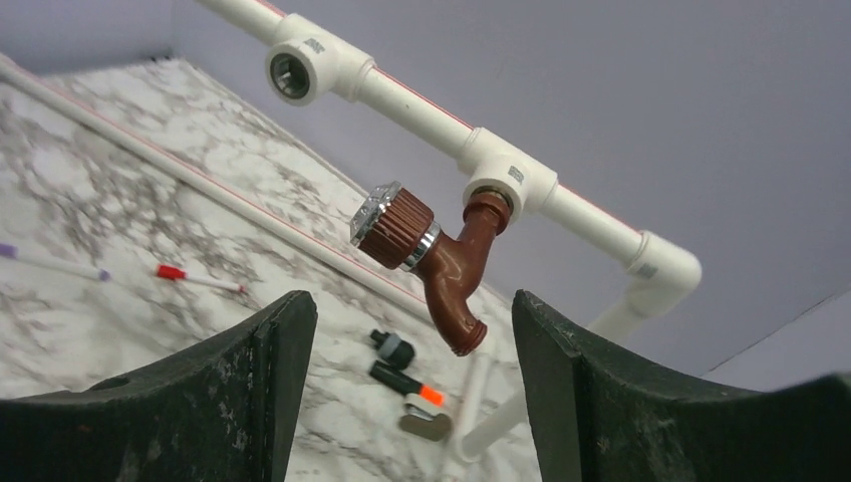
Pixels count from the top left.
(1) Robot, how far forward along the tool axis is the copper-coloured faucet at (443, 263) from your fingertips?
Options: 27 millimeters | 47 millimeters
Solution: 47 millimeters
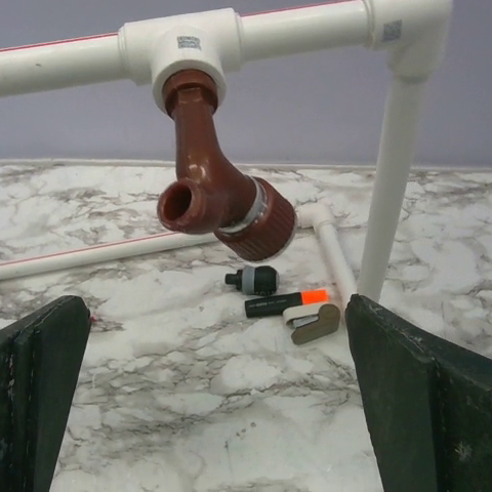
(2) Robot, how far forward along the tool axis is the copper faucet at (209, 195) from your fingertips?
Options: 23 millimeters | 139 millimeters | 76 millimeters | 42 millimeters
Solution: 42 millimeters
